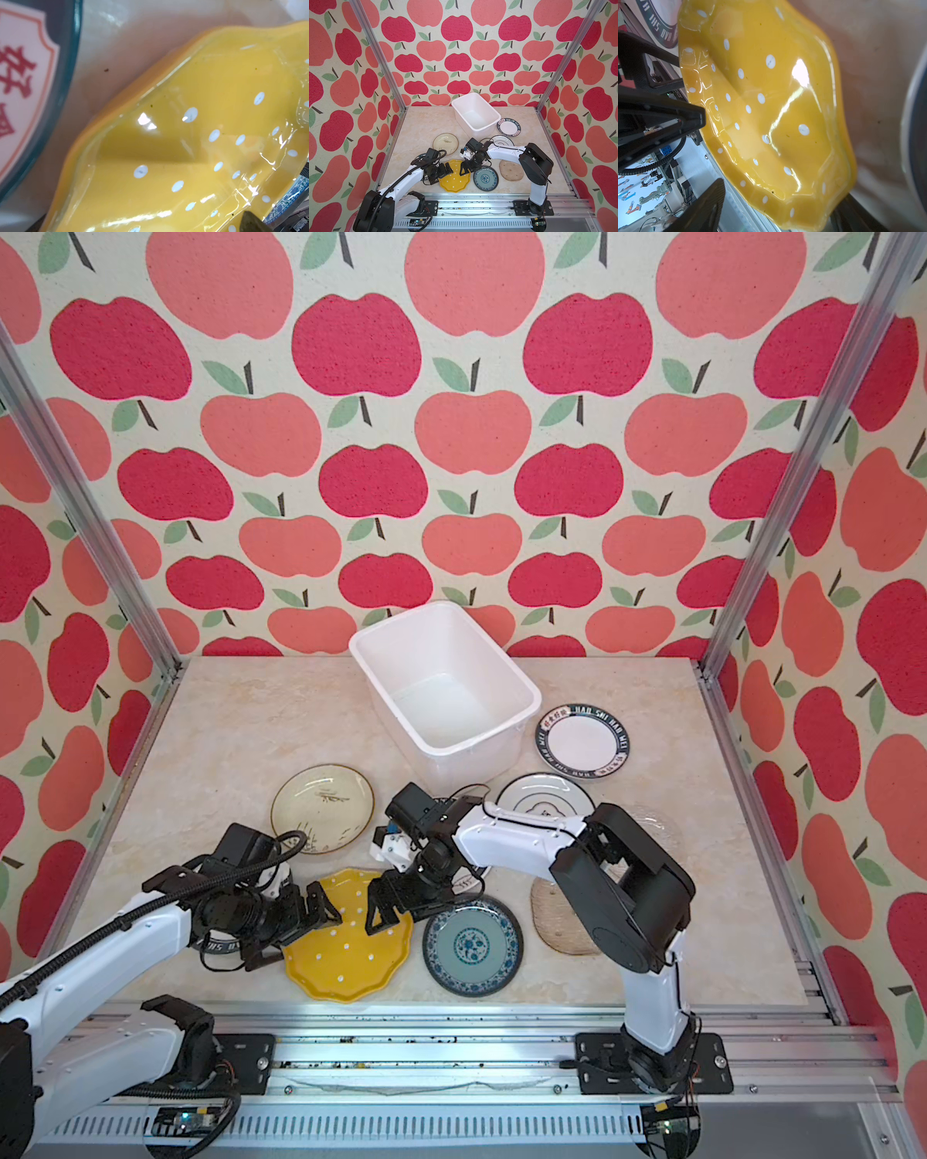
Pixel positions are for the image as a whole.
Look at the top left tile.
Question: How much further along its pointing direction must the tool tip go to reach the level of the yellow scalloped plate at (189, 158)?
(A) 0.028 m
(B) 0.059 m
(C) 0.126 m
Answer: (A)

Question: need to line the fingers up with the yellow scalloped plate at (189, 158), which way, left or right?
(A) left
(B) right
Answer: (B)

